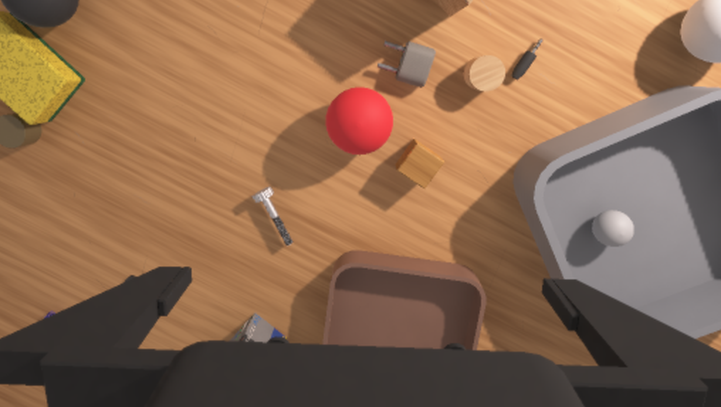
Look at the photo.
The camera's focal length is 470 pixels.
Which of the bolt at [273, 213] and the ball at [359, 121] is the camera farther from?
The bolt

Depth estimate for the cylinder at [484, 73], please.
38.4 cm

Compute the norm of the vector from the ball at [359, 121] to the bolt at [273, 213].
12.7 cm

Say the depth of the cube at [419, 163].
40.1 cm

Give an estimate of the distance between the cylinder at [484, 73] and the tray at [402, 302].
22.7 cm

